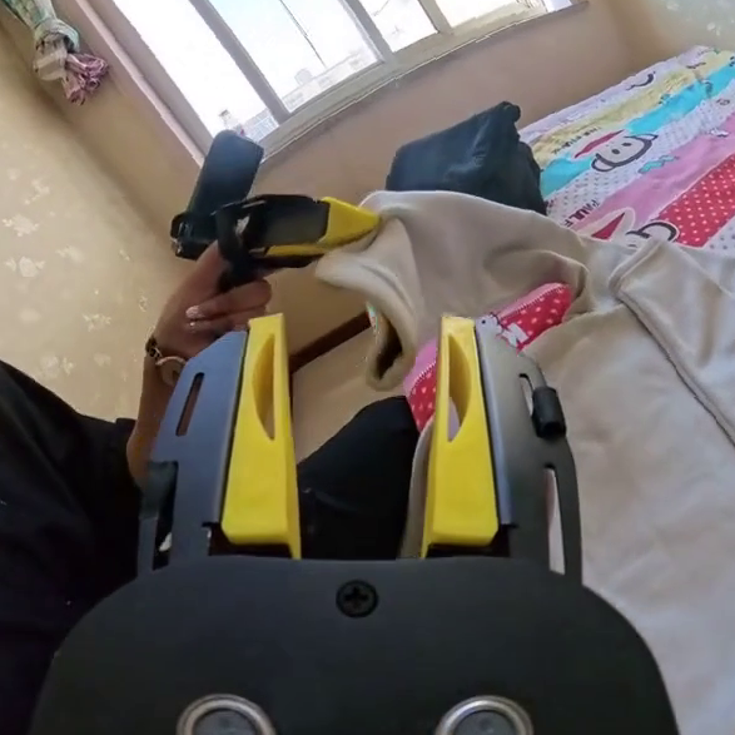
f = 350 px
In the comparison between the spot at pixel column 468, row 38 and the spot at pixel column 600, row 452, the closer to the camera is the spot at pixel column 600, row 452.
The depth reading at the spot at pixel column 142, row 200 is 1074 mm.
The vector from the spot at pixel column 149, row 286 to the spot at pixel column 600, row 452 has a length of 1233 mm.
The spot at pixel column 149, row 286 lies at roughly 1007 mm from the camera.
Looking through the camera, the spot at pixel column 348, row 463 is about 418 mm away.
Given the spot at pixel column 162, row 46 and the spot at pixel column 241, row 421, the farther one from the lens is the spot at pixel column 162, row 46.
